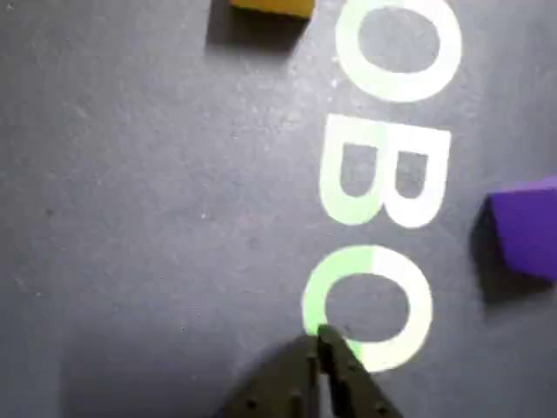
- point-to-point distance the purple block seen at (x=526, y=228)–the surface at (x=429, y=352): 0.048 m
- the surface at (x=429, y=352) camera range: 0.098 m
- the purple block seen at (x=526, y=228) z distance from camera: 0.086 m
